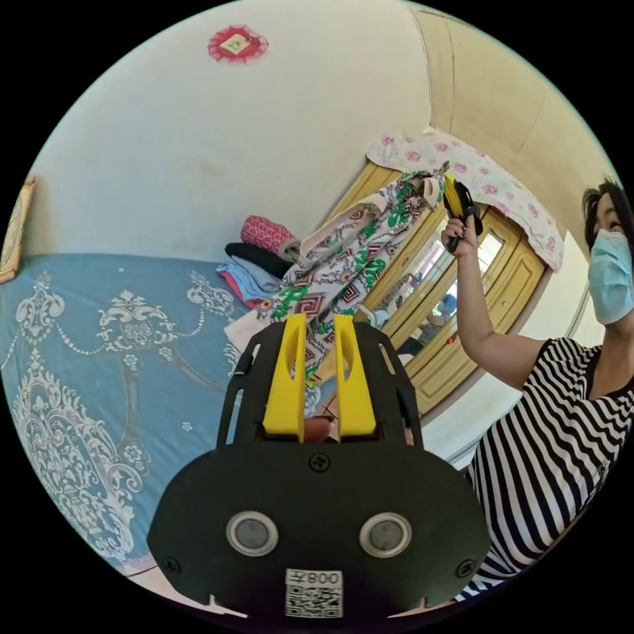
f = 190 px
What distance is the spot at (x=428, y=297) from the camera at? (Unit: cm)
131cm.

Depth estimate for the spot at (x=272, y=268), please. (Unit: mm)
836mm.

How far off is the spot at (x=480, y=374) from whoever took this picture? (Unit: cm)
103cm.

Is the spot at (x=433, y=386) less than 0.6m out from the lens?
No.

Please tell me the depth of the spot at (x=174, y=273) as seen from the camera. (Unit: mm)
666mm.

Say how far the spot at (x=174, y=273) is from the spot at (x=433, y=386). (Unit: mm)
1776mm.

